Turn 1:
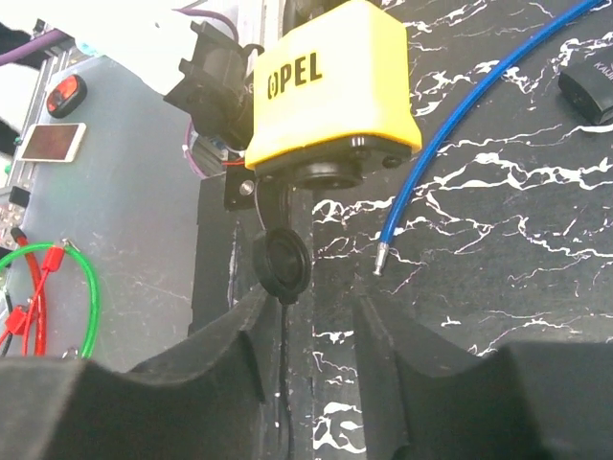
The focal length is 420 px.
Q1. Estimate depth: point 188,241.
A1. About 0.525 m.

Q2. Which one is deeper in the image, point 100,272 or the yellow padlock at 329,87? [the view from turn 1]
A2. Point 100,272.

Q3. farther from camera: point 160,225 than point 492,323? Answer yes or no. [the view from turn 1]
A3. Yes.

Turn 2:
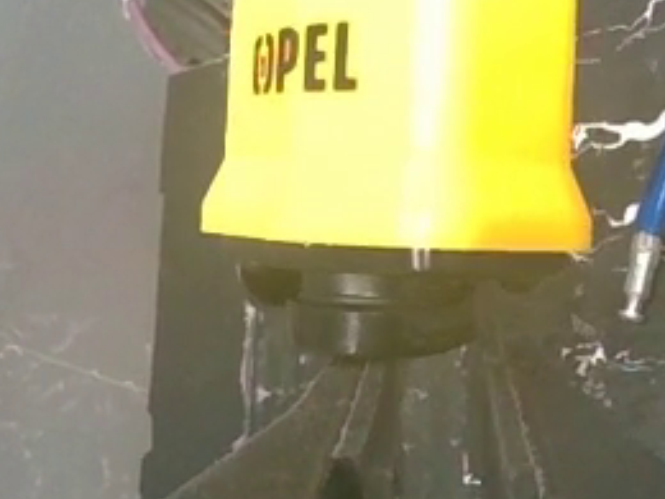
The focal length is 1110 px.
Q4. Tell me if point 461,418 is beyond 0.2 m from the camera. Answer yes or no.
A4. Yes.

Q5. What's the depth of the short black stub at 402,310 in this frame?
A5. About 0.122 m.

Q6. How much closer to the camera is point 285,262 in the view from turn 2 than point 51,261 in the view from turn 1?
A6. 0.465 m.

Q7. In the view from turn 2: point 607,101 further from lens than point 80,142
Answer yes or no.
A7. No.

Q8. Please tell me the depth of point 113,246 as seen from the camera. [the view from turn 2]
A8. About 0.552 m.

